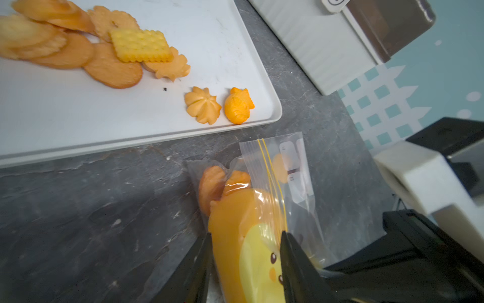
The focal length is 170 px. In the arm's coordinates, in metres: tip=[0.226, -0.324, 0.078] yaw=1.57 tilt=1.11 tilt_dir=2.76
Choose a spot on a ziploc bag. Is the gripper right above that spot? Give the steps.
Ziploc bag: pixel (247, 208)
Going straight down, the gripper lands at: (197, 245)
Offset right in the picture ≈ 0.021 m
Offset up in the picture ≈ 0.023 m
Picture right, in the arm's axes = (cos(yaw), sin(yaw)) = (cos(1.57), sin(1.57)) = (0.001, 1.000)
Picture up, in the arm's axes = (-sin(yaw), cos(yaw)) = (-1.000, 0.001)
Move = offset right * picture right + offset up * picture up = 0.021 * (0.001, 1.000) + 0.023 * (-1.000, 0.001) = (-0.023, 0.021) m
New position = tip + move = (0.226, -0.324) + (-0.023, 0.021) = (0.203, -0.303) m
Distance to move = sqrt((-0.023)^2 + 0.021^2) = 0.031 m
Lined up (within 0.02 m)? 0.031 >= 0.02, so no
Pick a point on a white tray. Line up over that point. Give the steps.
White tray: pixel (64, 116)
Going straight down, the gripper lands at: (197, 245)
Offset right in the picture ≈ -0.111 m
Offset up in the picture ≈ 0.075 m
Picture right, in the arm's axes = (cos(yaw), sin(yaw)) = (cos(1.57), sin(1.57)) = (0.001, 1.000)
Picture up, in the arm's axes = (-sin(yaw), cos(yaw)) = (-1.000, 0.001)
Move = offset right * picture right + offset up * picture up = -0.111 * (0.001, 1.000) + 0.075 * (-1.000, 0.001) = (-0.075, -0.111) m
New position = tip + move = (0.226, -0.324) + (-0.075, -0.111) = (0.151, -0.435) m
Distance to move = sqrt((-0.075)^2 + (-0.111)^2) = 0.134 m
Lined up before moving (within 0.02 m)? 0.134 >= 0.02, so no
